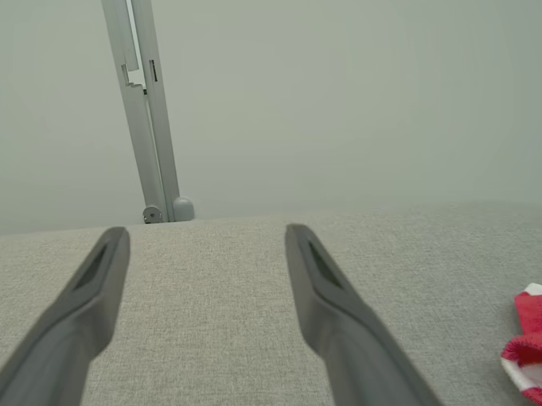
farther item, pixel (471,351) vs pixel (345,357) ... pixel (471,351)
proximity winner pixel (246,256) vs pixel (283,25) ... pixel (246,256)
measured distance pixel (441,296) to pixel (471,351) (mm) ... 52
